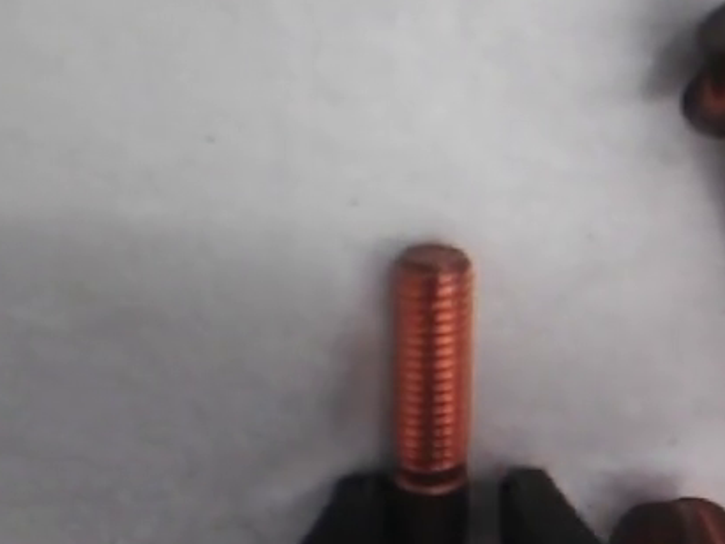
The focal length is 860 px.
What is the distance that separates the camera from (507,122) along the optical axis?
0.324ft

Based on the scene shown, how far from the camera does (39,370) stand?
0.108m

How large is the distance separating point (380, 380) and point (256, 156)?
33 mm

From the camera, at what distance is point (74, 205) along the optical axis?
10.1 cm

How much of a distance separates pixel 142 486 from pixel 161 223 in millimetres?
36

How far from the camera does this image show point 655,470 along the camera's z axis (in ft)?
0.389

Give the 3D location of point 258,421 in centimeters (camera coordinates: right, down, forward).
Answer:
(-1.3, 1.9, 11.2)

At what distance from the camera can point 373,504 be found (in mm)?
107

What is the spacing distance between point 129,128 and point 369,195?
0.089 feet

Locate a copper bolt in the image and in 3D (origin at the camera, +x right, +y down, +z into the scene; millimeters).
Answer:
(429,343), at (8, 8, 100)

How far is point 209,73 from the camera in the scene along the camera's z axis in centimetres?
9.6

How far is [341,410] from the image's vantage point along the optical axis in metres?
0.112

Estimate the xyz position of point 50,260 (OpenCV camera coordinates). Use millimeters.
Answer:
(-35, -1, 103)

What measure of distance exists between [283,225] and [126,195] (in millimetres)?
18

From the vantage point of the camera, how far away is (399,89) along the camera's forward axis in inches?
3.82
